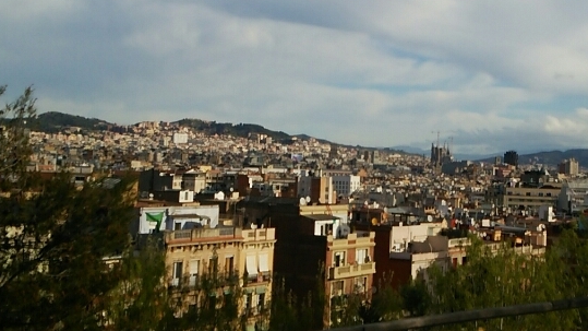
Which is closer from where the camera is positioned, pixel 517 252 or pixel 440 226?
pixel 517 252

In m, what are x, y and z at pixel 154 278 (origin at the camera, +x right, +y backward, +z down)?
(-2.14, -14.33, 1.73)

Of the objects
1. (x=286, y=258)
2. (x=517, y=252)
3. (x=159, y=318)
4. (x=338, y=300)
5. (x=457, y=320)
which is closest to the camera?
(x=457, y=320)

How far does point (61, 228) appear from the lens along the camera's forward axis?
612 inches

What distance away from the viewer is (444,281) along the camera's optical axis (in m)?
22.0

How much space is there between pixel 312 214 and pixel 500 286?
4219 cm

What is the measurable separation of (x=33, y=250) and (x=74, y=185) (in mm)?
1577

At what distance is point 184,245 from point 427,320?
132 ft

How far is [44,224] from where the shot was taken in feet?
50.2

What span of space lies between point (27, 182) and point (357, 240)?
4160 cm

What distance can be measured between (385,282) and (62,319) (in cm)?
561

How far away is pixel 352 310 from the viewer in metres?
8.55

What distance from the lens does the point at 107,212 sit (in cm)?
1609

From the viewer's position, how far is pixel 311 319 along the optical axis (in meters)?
10.3

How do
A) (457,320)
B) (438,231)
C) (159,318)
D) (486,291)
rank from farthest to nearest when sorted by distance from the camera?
(438,231) > (486,291) > (159,318) > (457,320)

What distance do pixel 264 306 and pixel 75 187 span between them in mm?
6117

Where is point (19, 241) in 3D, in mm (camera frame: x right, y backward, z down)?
(-4363, -15010, 1206)

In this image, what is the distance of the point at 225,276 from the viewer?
14028 mm

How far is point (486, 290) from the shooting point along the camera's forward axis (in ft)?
70.9

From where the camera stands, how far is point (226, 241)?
1865 inches

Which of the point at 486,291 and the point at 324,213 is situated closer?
the point at 486,291

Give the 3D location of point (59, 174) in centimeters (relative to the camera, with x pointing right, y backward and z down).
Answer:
(-411, -1644, 14)

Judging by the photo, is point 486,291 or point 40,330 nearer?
point 40,330
